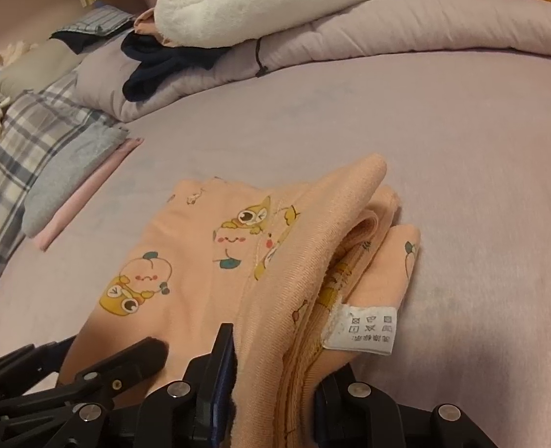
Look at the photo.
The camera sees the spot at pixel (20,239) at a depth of 0.503 meters.
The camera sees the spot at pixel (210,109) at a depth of 0.442 meters.
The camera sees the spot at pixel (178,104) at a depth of 0.560 meters.
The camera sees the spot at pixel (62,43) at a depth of 0.779 meters.
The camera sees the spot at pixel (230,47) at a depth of 0.466 meters.
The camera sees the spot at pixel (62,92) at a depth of 0.695 meters.
